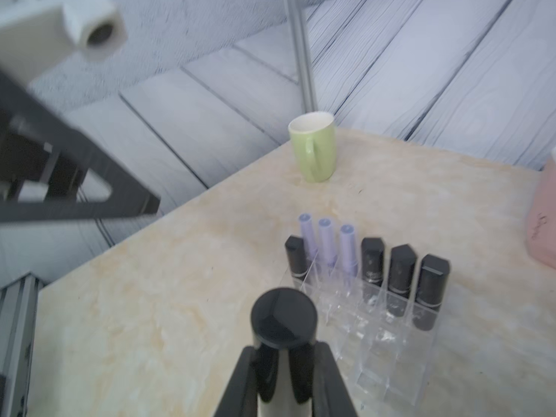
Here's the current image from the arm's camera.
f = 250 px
(1) the green mug, width
(in m)
Solution: approximately 0.074 m
(2) wondering how long the green mug is
(in m)
Solution: approximately 0.118 m
(3) The black cap at (403,258) is how far from the organizer at (381,347) (m)?
Solution: approximately 0.095 m
(4) How far from the camera would you say the black cap at (403,258) is (m)?
Solution: approximately 0.205 m
(5) How far is the organizer from me, looking through this camera (m)?
Solution: approximately 0.243 m
